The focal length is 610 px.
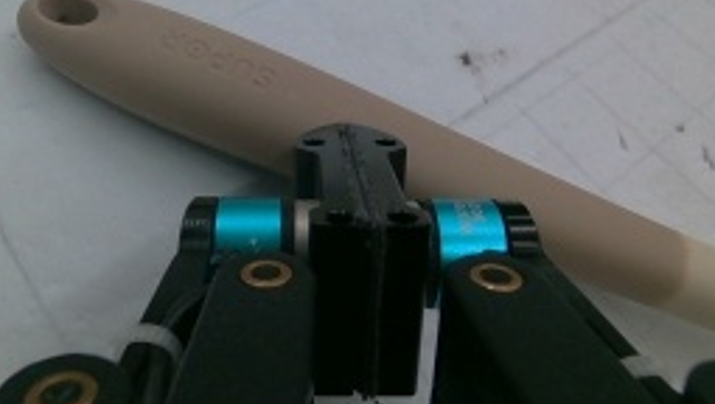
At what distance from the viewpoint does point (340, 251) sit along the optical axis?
7.5 cm

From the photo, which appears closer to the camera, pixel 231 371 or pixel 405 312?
pixel 231 371

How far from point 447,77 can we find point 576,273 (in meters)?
0.056

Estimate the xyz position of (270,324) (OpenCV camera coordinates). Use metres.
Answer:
(-0.009, 0.012, 0.061)

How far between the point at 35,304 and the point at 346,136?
0.191 feet

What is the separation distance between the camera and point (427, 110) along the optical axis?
0.444 ft

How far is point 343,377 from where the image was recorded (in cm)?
7.9

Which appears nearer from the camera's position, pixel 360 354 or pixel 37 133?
pixel 360 354

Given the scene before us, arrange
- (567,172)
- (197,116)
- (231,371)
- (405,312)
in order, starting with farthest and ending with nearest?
1. (567,172)
2. (197,116)
3. (405,312)
4. (231,371)

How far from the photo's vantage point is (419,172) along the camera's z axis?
0.328ft

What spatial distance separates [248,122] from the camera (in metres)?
0.095

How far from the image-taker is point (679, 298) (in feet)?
0.339

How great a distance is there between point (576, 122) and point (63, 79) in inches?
4.44

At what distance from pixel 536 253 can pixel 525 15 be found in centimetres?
9.6

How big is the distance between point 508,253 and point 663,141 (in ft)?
0.283

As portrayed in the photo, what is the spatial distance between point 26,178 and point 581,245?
9.7 centimetres

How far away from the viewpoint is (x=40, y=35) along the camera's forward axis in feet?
0.333

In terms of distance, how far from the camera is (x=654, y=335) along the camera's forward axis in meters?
0.109

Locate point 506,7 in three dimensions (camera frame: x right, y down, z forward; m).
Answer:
(0.038, -0.050, 0.157)

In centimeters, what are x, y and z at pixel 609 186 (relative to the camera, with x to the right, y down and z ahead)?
(5.3, -0.4, 13.7)

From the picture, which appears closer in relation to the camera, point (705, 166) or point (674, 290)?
point (674, 290)

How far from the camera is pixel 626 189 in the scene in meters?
0.138

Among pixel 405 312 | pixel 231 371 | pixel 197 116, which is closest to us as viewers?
pixel 231 371
